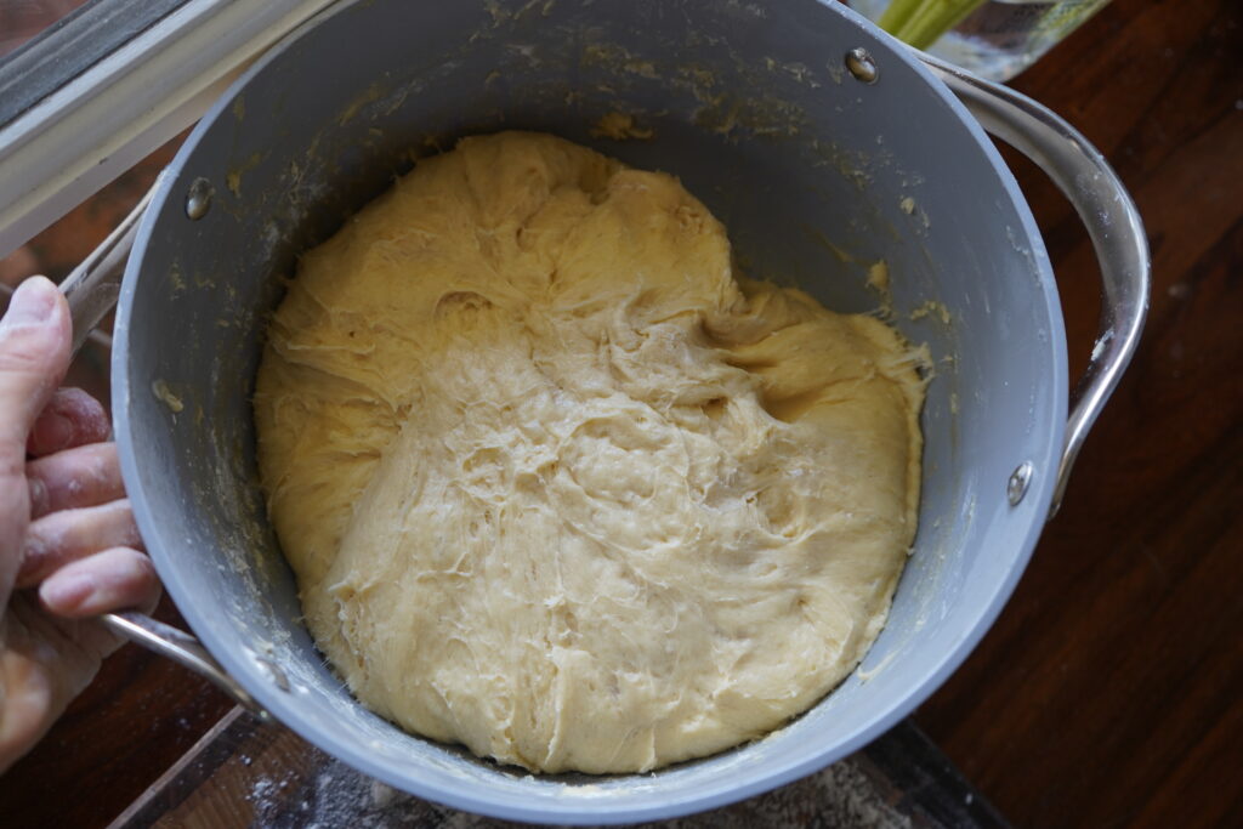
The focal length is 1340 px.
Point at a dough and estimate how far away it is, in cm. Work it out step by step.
Position in the image: (578, 465)
Endpoints: (290, 296), (872, 634)
Size in the image = √((872 − 290)² + (634 − 296)²) = 673 px
True size ≈ 21.0 cm
Depth = focal length × true size ÷ size in the image = 1340 × 21.0 ÷ 673 = 41.8 cm
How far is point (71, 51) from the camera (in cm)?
36.9
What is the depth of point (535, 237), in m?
0.439
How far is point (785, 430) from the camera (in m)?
0.426
